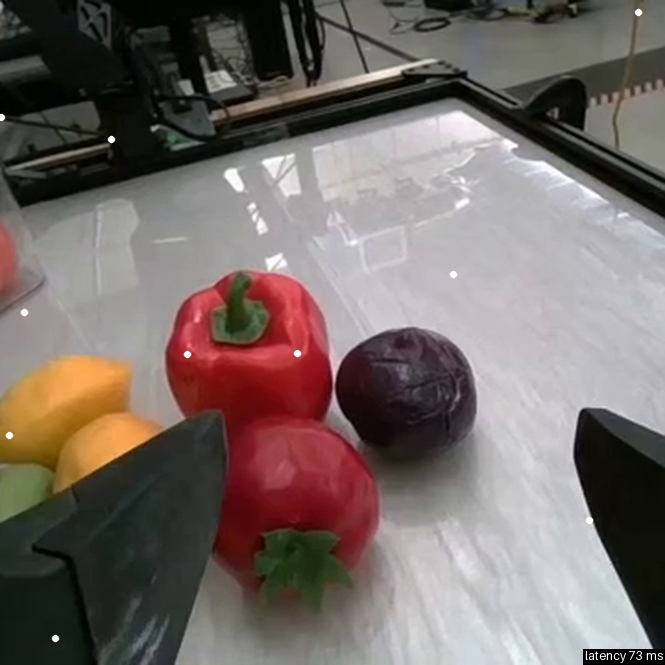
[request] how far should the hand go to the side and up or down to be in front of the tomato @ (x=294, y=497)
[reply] I'd say 0.030 m left and 0.068 m down.
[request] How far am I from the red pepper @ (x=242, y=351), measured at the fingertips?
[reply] Looks like 0.163 m.
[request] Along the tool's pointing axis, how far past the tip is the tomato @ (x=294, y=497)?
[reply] Roughly 0.078 m ahead of the tips.
